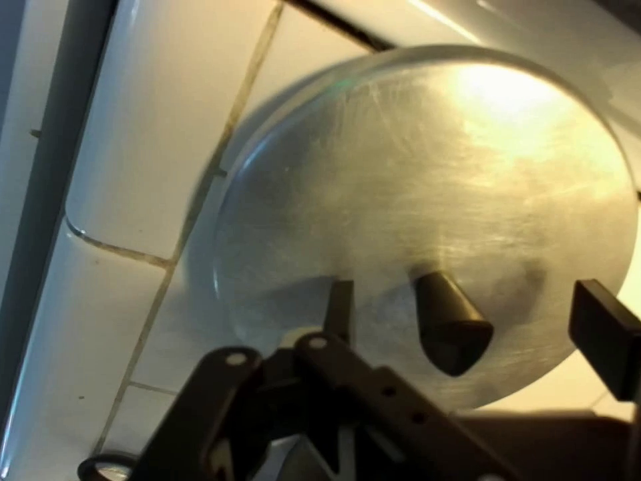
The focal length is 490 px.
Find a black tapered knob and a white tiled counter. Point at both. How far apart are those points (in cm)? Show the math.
Black tapered knob: at (451, 321), depth: about 14.5 cm
White tiled counter: at (147, 120), depth: about 15.3 cm
Gap in the image plane: about 11.2 cm
Depth gap = 15.3 - 14.5 = 0.8 cm
Total distance = sqrt(gap in the image plane^2 + depth gap^2) = sqrt(11.2^2 + 0.8^2) = 11.2 cm
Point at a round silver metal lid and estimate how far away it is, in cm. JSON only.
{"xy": [413, 181], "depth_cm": 15.1}
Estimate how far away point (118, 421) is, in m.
0.220
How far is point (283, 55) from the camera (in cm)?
14.9
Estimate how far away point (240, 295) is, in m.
0.166
